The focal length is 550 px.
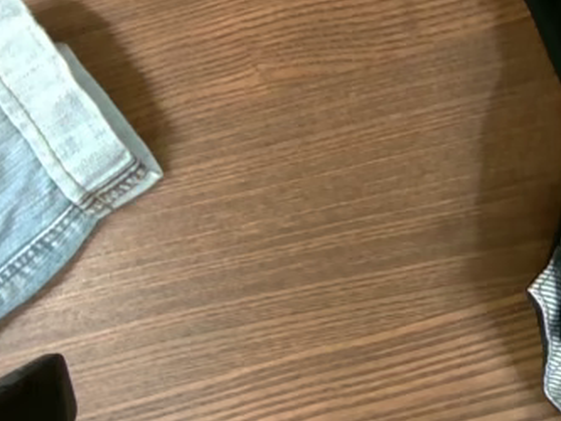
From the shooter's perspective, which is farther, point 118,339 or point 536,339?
point 118,339

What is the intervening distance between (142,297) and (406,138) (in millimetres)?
141

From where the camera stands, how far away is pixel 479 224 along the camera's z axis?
24.0cm

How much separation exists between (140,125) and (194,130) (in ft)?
0.083

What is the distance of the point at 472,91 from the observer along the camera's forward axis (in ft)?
0.778

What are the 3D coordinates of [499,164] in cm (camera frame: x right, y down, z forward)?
(10.0, -2.1, 23.7)

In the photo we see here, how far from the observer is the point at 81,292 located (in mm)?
267

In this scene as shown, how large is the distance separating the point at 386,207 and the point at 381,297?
41 millimetres

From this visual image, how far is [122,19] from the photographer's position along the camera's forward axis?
0.844 ft

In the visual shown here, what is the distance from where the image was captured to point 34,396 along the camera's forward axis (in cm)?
8.9

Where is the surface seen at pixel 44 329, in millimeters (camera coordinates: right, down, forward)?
(-108, 55, 271)

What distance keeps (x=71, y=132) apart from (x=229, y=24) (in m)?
0.084

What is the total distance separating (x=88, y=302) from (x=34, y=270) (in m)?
0.028

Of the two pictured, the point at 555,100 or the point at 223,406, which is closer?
the point at 555,100

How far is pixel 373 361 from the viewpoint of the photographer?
0.249m

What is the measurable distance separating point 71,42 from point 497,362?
244 millimetres

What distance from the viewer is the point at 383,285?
9.73 inches

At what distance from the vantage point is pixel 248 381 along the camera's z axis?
0.846 ft

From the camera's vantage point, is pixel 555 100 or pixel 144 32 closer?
pixel 555 100

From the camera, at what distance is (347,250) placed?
249 millimetres

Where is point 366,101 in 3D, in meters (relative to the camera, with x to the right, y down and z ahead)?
(0.040, -0.049, 0.244)
